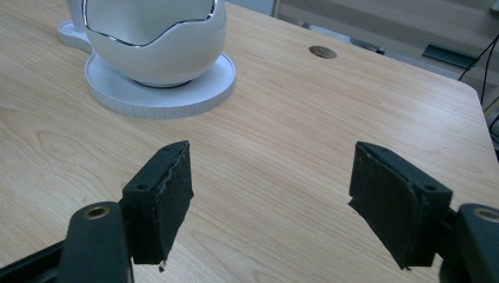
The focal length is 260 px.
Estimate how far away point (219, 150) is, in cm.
23.5
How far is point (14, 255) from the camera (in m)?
0.149
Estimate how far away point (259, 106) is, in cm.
29.4
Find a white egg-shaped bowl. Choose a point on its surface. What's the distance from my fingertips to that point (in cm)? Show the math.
Where the fingertips would meet: pixel (269, 156), depth ≈ 11.2 cm
White egg-shaped bowl: pixel (140, 27), depth ≈ 29.8 cm
Ahead = object depth − fingertip depth = 29.8 − 11.2 = 18.6 cm
Right of the fingertips ≈ -13.6 cm
Down from the fingertips ≈ -13.9 cm
Straight-line distance = √(ahead² + right² + down²) = √(18.6² + (-13.6)² + (-13.9)²) = 26.9 cm
